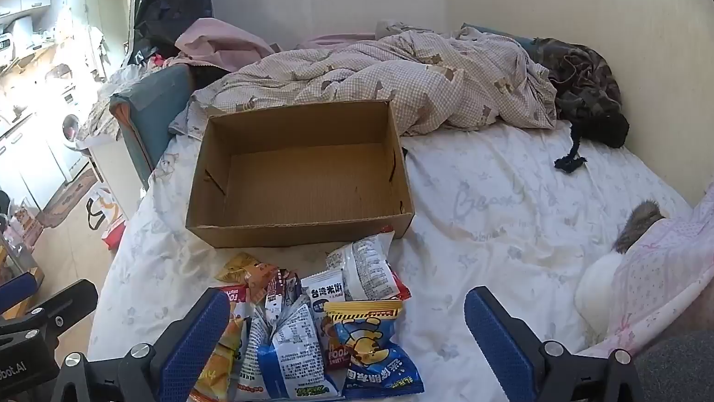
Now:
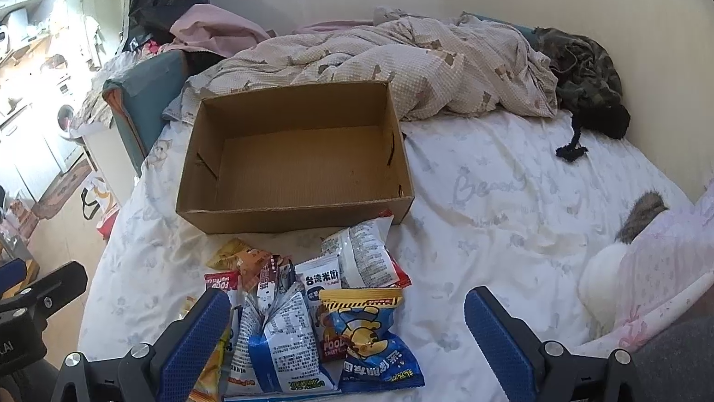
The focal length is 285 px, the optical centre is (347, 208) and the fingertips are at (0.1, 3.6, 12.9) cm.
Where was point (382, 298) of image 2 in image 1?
[383, 310]
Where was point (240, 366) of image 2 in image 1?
[249, 373]
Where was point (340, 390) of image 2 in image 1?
[343, 396]
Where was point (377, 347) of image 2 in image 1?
[379, 356]
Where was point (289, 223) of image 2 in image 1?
[295, 238]
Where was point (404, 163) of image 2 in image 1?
[405, 180]
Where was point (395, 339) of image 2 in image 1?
[396, 348]
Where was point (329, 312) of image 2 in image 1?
[333, 323]
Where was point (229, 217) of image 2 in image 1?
[238, 232]
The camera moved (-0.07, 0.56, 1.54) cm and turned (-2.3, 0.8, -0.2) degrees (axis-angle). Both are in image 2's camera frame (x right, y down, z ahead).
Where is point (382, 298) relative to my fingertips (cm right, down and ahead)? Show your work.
Match in image 1: (383, 310)
Lens distortion: small
With the camera's turn undone = (383, 310) rotated by (2.3, -0.8, 0.2) degrees = (378, 297)
Parallax in x = 378 - 382 = -4 px, too small to triangulate
Depth by eye ≈ 23.4 cm
Right of the camera ≈ 3.0 cm
Down from the camera ≈ 7.7 cm
Offset = (right, down, depth) - fingertips = (3.0, 7.7, 23.4) - (0.1, 3.6, 12.9) = (2.9, 4.1, 10.5) cm
Is that point where the fingertips would close? no
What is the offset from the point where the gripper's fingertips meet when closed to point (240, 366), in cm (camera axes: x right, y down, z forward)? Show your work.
Match in image 1: (249, 373)
Lens distortion: too large to triangulate
Depth by eye ≈ 19.7 cm
Right of the camera ≈ -8.9 cm
Down from the camera ≈ 13.0 cm
Offset = (right, down, depth) - fingertips = (-8.9, 13.0, 19.7) - (0.1, 3.6, 12.9) = (-9.0, 9.4, 6.8) cm
Is that point where the fingertips would close? no
